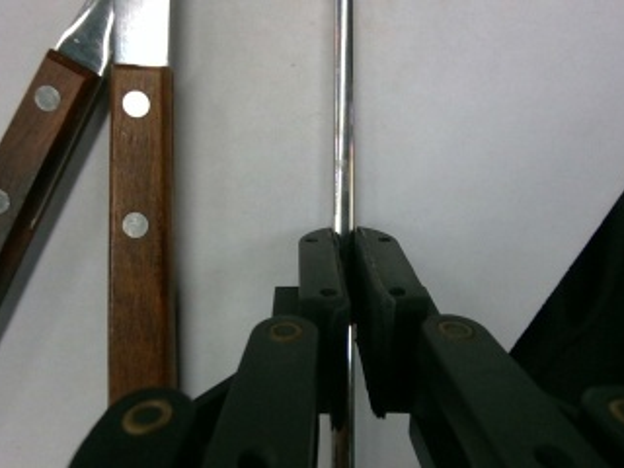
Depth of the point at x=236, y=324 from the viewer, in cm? 11.1 centimetres.
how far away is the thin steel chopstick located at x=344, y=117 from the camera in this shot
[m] 0.107 metres.
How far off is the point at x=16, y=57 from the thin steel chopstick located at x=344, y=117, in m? 0.084 metres.
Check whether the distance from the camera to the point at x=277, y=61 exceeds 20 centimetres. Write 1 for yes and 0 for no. 0
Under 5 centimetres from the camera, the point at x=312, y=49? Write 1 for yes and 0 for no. 0
